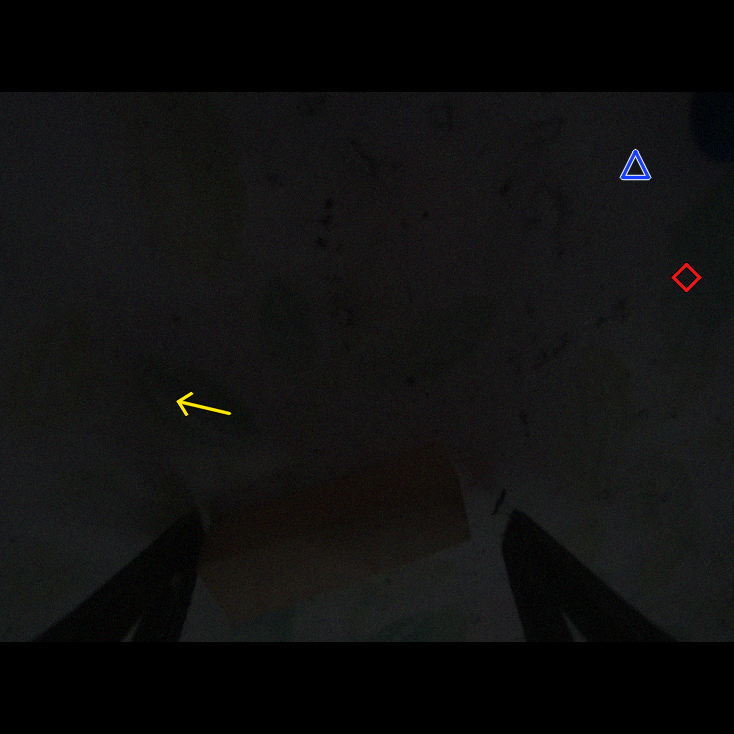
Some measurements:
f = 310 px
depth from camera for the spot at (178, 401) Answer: 0.080 m
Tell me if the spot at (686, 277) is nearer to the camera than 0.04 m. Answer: no
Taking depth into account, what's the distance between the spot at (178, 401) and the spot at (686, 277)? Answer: 0.145 m
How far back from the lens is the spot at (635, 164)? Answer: 0.077 m
